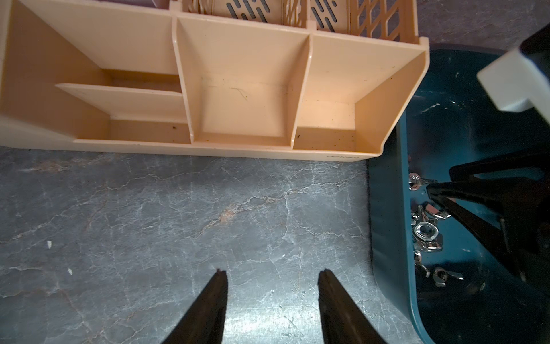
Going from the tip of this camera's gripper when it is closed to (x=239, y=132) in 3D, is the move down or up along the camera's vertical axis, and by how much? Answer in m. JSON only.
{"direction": "up", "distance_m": 0.081}

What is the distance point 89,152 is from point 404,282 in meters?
0.297

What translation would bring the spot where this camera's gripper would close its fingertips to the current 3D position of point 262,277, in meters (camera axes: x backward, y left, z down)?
(-0.101, 0.010, 0.052)

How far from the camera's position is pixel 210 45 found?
132 millimetres

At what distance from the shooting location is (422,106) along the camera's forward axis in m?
0.239

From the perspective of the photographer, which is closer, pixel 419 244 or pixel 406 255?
pixel 406 255

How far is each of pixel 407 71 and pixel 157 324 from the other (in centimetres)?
29.4

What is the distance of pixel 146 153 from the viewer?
19.1 cm

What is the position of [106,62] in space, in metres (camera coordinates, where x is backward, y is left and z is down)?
(-0.152, 0.132, -0.080)

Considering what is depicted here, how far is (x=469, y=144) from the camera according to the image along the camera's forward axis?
0.242m

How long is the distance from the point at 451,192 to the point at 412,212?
52 millimetres

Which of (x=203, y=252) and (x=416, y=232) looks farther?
(x=416, y=232)

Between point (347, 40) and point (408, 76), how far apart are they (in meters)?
0.059

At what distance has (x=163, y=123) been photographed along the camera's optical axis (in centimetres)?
17.8

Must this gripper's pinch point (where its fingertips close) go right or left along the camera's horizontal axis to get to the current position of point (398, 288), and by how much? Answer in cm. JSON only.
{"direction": "right", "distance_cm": 10.4}

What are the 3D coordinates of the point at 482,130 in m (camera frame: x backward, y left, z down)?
(-0.236, -0.257, -0.046)

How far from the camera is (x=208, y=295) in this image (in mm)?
76

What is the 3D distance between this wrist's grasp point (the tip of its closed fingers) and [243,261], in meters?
0.111

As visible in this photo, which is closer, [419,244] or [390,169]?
[390,169]

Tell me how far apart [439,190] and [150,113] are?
274 millimetres

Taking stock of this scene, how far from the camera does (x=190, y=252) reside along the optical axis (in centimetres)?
18.9

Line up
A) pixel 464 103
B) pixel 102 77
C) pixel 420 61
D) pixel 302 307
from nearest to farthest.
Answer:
pixel 420 61 → pixel 102 77 → pixel 302 307 → pixel 464 103

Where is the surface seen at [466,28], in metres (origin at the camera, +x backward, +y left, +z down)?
(-0.265, -0.267, -0.183)

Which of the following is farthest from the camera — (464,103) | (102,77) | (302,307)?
(464,103)

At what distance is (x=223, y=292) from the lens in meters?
0.088

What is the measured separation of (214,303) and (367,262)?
19.3 cm

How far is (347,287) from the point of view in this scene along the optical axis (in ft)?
0.678
